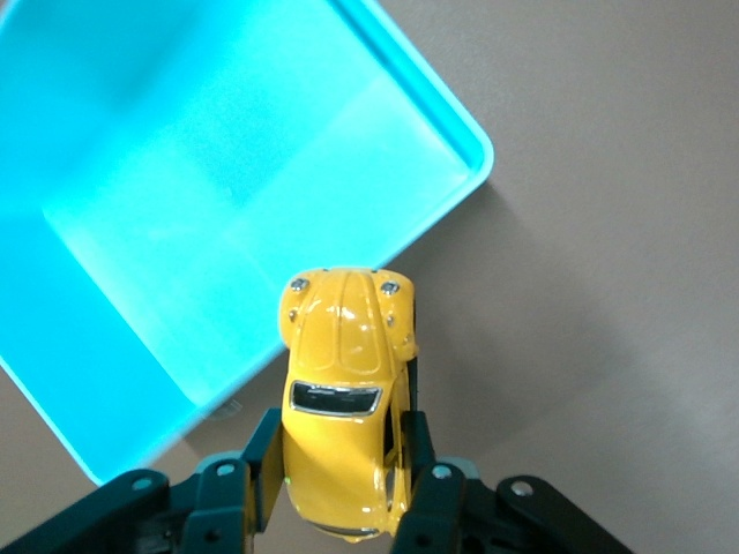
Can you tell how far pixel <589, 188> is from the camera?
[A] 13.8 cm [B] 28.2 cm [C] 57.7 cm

[B]

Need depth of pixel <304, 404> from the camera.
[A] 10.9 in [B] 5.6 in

[B]

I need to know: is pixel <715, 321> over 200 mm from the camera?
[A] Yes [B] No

[A]

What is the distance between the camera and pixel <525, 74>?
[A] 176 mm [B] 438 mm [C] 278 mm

[C]

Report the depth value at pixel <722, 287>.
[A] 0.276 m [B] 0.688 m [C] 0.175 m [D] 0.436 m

[A]

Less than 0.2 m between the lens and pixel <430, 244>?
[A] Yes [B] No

[B]

